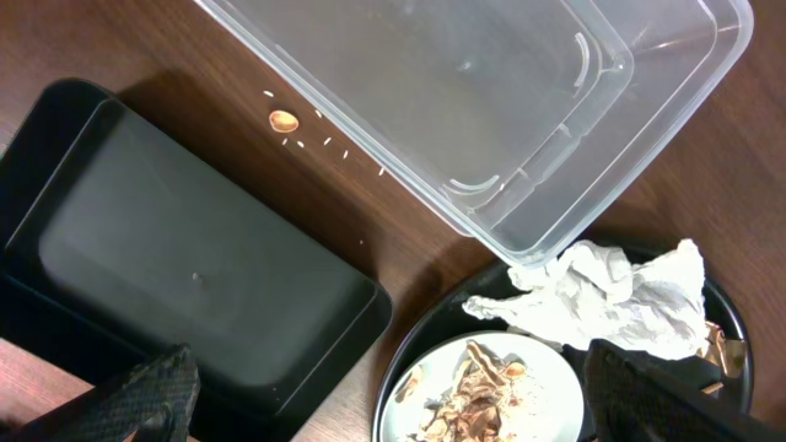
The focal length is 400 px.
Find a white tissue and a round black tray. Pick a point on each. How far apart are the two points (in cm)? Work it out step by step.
White tissue: at (604, 298), depth ≈ 31.8 cm
Round black tray: at (446, 323), depth ≈ 34.7 cm
Difference in the image plane ≈ 12.6 cm
Depth difference = 34.7 - 31.8 = 2.9 cm
Distance = sqrt(difference in the image plane^2 + depth difference^2) = sqrt(12.6^2 + 2.9^2) = 12.9 cm
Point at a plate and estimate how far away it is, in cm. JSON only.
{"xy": [553, 387], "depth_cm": 36.3}
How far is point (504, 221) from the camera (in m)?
0.316
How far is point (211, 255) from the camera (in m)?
0.314
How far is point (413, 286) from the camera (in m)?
0.341
